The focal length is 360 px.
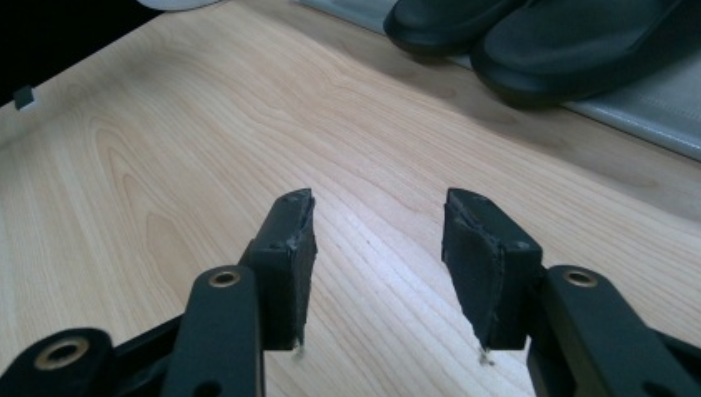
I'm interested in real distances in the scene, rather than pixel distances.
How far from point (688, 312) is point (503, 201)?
9.2 centimetres

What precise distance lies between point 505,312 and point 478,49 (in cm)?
20.7

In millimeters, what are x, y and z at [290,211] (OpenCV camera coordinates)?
(-15, 3, 88)

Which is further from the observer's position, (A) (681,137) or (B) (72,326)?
(B) (72,326)

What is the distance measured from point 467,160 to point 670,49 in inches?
5.16

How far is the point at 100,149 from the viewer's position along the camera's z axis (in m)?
0.329

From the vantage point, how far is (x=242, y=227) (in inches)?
9.43

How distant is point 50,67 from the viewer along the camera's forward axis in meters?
0.457

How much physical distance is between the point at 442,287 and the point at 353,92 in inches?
6.94

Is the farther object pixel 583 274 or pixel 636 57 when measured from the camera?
pixel 636 57

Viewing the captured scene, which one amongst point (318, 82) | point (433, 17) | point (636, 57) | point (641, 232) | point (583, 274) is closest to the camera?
point (583, 274)

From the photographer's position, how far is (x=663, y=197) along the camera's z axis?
0.188 metres

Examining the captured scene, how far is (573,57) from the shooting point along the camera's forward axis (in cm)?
21.1

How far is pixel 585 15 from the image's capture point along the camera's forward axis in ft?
0.763

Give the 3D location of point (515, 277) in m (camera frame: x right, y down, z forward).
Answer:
(0.033, 0.016, 0.072)

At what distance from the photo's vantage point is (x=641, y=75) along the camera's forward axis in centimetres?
21.5

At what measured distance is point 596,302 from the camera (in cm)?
6.1

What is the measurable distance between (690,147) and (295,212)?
0.744 feet

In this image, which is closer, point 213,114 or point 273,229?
point 273,229

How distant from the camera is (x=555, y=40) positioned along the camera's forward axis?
0.729ft

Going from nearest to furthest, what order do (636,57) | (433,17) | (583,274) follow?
(583,274)
(636,57)
(433,17)

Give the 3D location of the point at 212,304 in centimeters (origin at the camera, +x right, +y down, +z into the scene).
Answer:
(-2.4, 1.8, 6.2)

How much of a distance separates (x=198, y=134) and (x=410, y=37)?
190 mm
